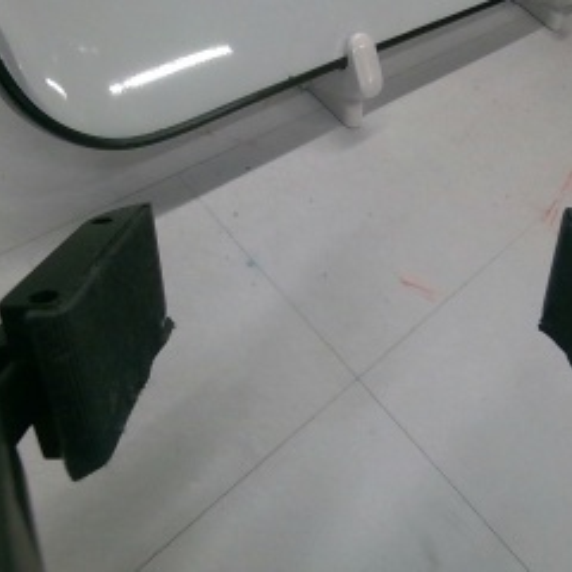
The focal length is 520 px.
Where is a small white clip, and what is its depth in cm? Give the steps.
Pixel: (351, 86)
Edges: (329, 111), (378, 53)
Size in the image = sqrt((378 - 329)**2 + (111 - 53)**2) = 76 px
Physical size ~ 3.0 cm
Distance from the camera = focal length * physical size / size in the image = 520 * 3.0 / 76 = 20.5 cm
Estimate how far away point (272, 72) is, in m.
0.170
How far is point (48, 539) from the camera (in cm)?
11.5
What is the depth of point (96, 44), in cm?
13.2
